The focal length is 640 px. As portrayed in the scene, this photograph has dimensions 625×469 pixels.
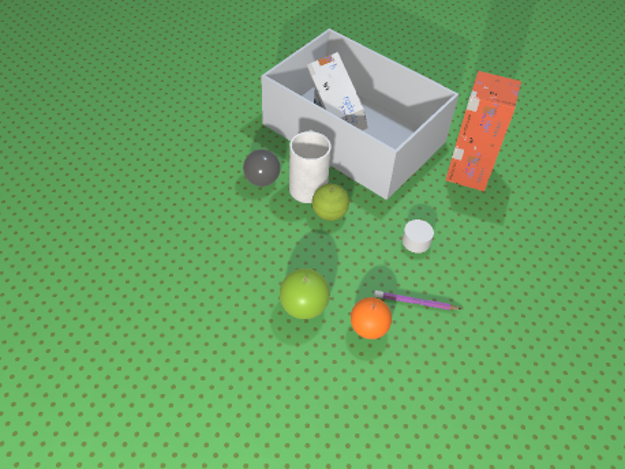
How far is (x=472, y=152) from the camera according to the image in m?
1.106

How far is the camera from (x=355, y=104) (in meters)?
1.125

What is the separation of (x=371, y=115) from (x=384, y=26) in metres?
0.317

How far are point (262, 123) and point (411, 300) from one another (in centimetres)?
47.7

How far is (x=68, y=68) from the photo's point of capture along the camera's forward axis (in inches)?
52.56

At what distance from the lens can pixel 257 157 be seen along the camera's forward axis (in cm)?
110.6

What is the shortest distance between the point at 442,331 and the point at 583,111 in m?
0.631

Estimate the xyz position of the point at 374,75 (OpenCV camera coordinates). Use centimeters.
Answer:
(12.3, -31.4, 125.0)

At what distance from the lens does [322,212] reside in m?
1.075

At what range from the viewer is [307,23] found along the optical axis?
1.468 meters

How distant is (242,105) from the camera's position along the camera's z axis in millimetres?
1285

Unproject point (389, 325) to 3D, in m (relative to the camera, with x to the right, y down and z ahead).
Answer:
(0.113, 0.132, 0.949)

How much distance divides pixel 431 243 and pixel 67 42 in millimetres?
916

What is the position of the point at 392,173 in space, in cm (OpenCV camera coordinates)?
(13.7, -10.4, 109.1)

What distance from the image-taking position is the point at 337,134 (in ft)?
3.674

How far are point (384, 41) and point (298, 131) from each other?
1.296 ft

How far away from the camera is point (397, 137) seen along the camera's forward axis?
1242mm
